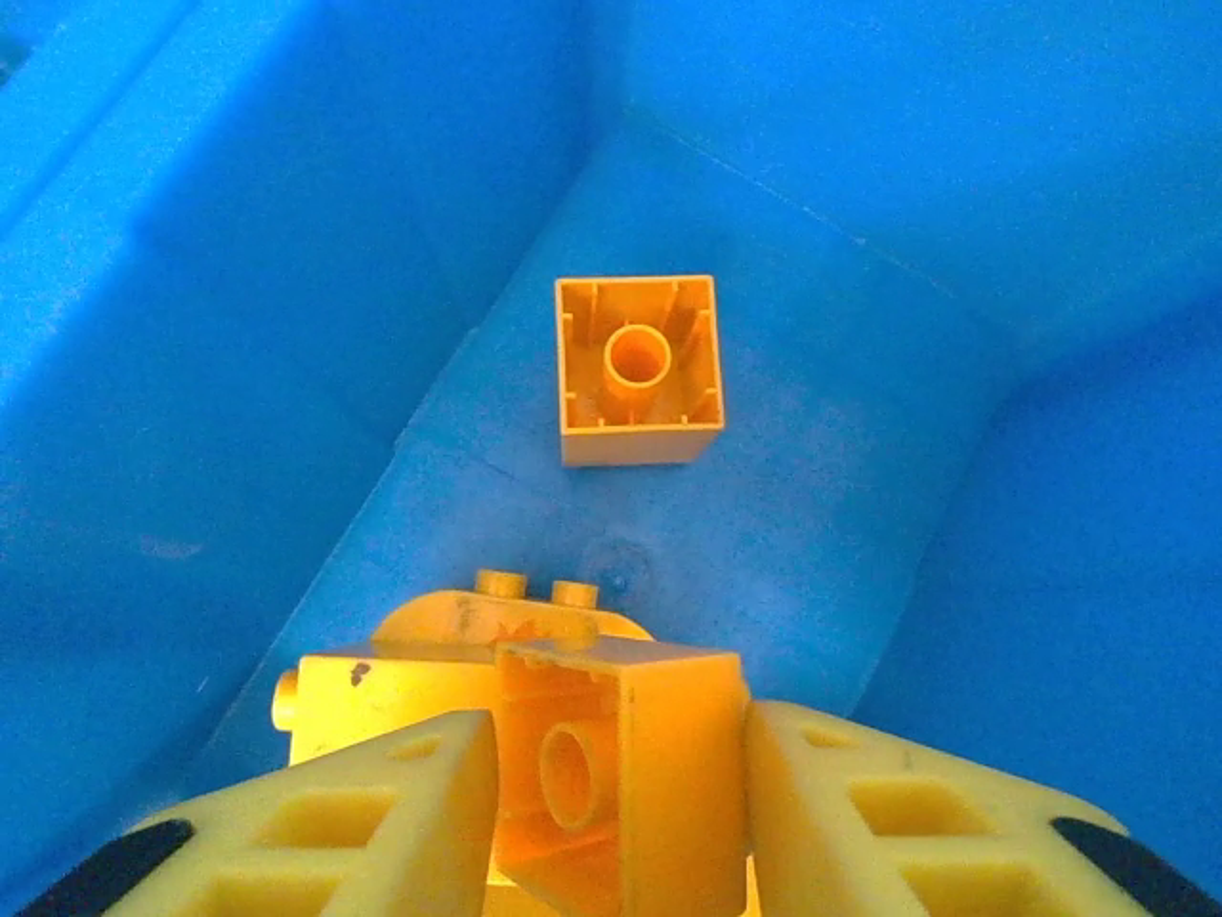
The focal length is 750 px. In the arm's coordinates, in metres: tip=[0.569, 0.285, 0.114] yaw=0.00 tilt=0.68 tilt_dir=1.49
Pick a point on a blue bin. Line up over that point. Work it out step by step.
Blue bin: at (294, 220)
Going straight down, the gripper lands at: (622, 741)
Gap right in the picture ≈ -0.043 m
Gap up in the picture ≈ 0.069 m
Picture right, in the arm's axes = (cos(yaw), sin(yaw)) = (cos(0.00), sin(0.00)) = (1.000, 0.000)
Picture up, in the arm's axes = (-sin(yaw), cos(yaw)) = (0.000, 1.000)
Move = gap right × picture right + gap up × picture up = -0.043 × (1.000, 0.000) + 0.069 × (0.000, 1.000) = (-0.043, 0.069) m
New position = tip + move = (0.569, 0.285) + (-0.043, 0.069) = (0.526, 0.354) m
Distance to move = √((-0.043)² + 0.069²) = 0.081 m
Lined up to begin with (within 0.02 m)? 0.081 ≥ 0.02, so no
